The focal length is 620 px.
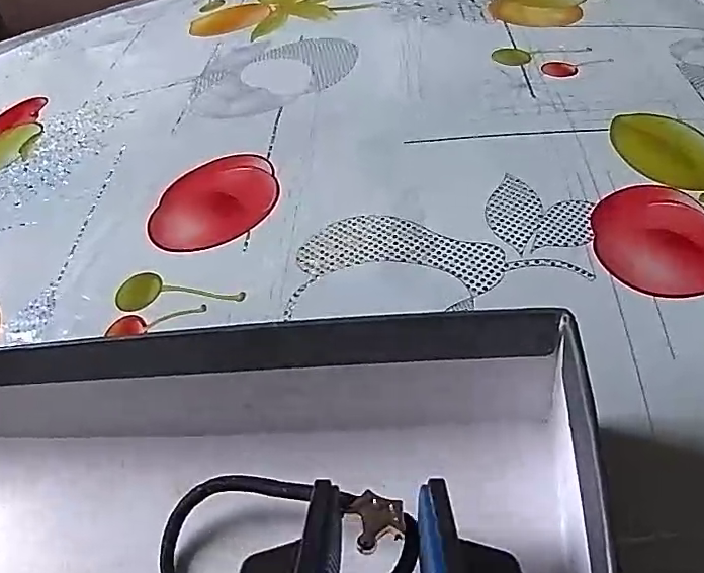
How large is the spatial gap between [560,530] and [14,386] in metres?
0.148

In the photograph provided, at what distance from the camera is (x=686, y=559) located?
0.119m

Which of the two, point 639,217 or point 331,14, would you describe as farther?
point 331,14

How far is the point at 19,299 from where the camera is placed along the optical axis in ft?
0.746

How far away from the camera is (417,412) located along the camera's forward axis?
147mm

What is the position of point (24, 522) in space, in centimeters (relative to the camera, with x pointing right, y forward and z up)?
(-9.5, 15.2, -6.5)

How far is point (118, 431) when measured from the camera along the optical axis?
16.4 cm

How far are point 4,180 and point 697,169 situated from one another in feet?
1.099

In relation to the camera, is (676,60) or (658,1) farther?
(658,1)

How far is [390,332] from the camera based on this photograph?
13.3 centimetres

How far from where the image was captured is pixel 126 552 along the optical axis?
14.2 cm

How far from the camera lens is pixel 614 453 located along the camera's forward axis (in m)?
0.142

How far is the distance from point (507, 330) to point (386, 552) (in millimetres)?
57

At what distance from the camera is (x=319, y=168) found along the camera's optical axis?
9.64 inches

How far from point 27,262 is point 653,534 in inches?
9.91

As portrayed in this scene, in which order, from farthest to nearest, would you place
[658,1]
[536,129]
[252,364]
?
[658,1] > [536,129] > [252,364]

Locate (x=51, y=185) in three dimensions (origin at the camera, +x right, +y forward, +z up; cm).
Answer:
(-15.0, 28.4, 5.3)

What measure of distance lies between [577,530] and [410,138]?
0.579 feet

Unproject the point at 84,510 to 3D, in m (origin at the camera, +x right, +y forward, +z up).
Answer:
(-0.074, 0.152, -0.060)

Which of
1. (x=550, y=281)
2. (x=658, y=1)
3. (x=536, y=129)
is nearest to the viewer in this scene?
(x=550, y=281)

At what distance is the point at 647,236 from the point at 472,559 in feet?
0.471

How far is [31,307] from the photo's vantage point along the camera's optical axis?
0.730ft
